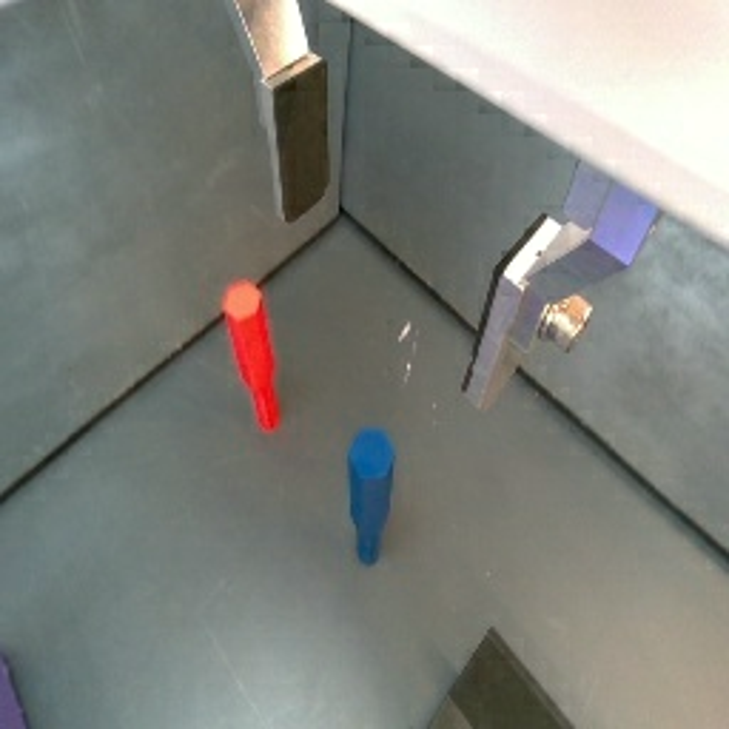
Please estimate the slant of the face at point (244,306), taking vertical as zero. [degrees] About 87 deg
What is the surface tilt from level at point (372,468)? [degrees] About 3 deg
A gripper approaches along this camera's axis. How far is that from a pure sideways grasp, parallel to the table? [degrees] About 53 deg
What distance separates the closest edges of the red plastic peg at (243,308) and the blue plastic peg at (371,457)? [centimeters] About 8.3 centimetres
